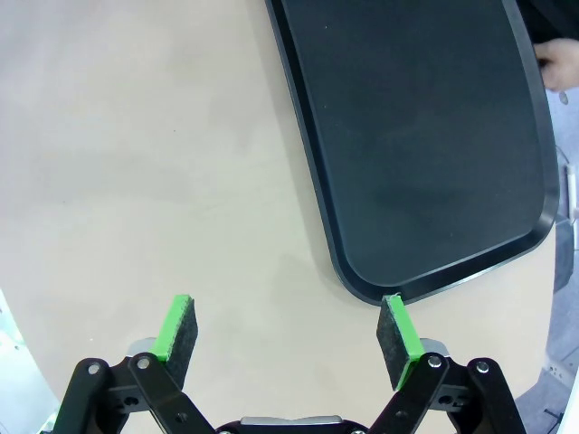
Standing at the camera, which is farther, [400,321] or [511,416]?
[400,321]

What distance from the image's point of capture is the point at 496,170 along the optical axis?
0.264 m

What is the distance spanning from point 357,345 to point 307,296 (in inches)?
2.84

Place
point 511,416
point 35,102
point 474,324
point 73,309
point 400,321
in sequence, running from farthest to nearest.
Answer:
point 474,324 > point 73,309 > point 35,102 > point 400,321 > point 511,416

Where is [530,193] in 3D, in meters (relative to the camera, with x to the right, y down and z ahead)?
(0.249, -0.033, 0.273)

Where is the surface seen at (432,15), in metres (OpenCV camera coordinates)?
(0.128, -0.187, 0.231)

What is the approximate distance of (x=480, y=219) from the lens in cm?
27.0

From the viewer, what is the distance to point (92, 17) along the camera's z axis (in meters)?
0.203

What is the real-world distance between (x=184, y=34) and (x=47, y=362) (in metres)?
0.341

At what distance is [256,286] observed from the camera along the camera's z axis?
261mm

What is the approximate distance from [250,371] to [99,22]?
33.7 cm

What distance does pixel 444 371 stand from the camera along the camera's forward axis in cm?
8.2

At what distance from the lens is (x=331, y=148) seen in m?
0.244

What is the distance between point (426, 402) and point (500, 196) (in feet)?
0.885

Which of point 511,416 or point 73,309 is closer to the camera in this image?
point 511,416

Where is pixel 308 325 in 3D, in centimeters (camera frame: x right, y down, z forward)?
(1.5, 8.7, 27.2)

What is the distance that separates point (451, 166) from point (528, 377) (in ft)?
1.094

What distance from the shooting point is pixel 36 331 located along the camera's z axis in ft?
0.805

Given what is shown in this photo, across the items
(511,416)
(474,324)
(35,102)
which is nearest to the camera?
(511,416)

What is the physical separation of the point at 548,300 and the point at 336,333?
282mm

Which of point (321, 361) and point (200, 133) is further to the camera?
point (321, 361)

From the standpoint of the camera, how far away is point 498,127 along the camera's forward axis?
25.7 cm

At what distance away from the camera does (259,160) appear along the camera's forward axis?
243mm
